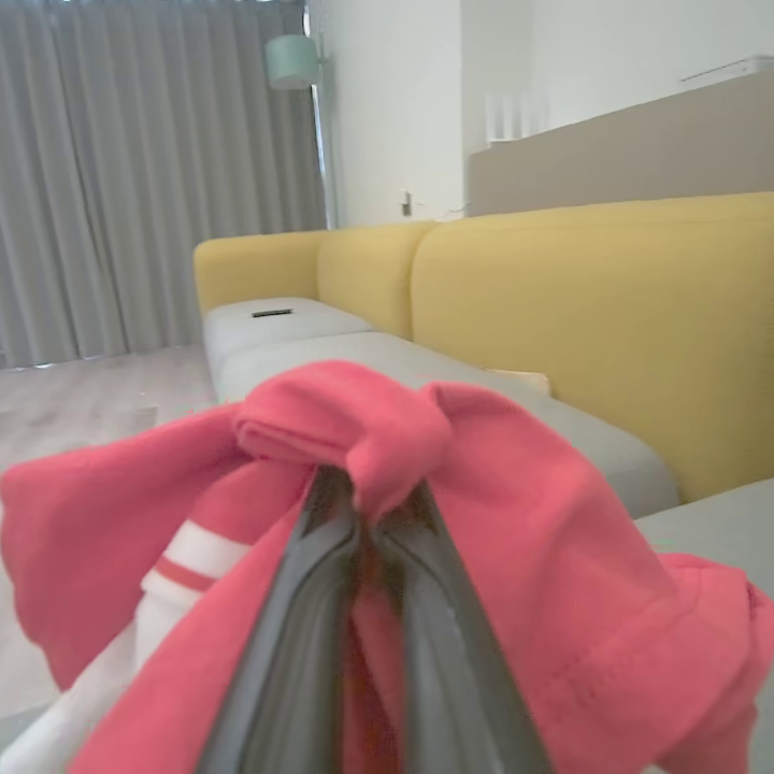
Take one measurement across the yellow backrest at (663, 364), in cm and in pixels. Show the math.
True size ≈ 43.0 cm
Endpoints: (652, 201), (671, 467)
Apparent size = √((671 - 652)² + (467 - 201)²) = 267 px
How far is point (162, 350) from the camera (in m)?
3.43
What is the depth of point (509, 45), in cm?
175.7
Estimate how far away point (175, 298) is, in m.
3.49
